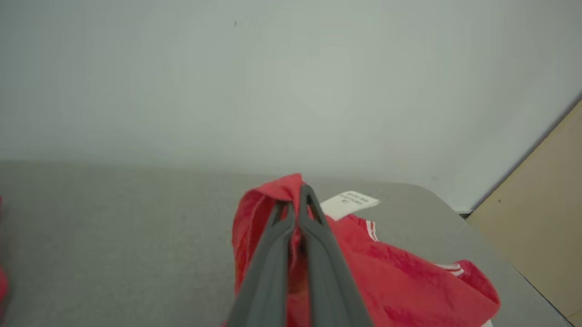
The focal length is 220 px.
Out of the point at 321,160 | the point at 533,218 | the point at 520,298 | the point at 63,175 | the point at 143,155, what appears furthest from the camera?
the point at 533,218

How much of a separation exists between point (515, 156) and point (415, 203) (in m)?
1.01

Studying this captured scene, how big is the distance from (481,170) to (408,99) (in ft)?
2.42

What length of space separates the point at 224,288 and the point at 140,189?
0.626 ft

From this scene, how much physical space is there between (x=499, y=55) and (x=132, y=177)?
1026 mm

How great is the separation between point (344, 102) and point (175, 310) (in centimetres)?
55.7

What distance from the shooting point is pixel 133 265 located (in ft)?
0.74

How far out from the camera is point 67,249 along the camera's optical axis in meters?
0.22

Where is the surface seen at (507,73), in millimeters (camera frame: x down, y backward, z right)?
(-289, -726, 748)

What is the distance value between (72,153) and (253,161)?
0.40m

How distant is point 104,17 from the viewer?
355 millimetres

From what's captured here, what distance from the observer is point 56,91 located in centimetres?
39.2

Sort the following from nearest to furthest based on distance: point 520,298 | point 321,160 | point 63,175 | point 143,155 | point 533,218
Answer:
point 63,175, point 520,298, point 143,155, point 321,160, point 533,218

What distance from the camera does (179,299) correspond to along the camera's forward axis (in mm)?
211

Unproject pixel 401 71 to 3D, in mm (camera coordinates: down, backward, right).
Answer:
(-235, -602, 306)

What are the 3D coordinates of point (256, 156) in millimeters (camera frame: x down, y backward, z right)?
(-2, -620, -90)

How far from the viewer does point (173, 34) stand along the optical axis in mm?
400

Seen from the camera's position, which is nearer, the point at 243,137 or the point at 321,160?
the point at 243,137

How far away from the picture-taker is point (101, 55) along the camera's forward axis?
1.261 ft

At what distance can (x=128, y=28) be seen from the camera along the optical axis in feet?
1.23

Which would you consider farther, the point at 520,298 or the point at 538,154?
the point at 538,154

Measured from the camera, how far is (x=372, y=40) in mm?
523
